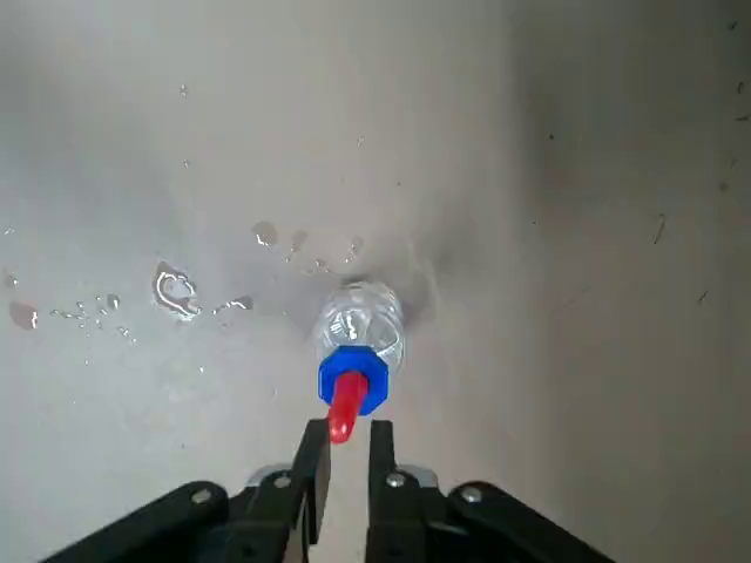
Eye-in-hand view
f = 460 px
> What forward advance puts the fingertips level with the thin red-topped dropper @ [350, 387] in cm? A rough figure will do. Say it as you would aloud.
Five centimetres
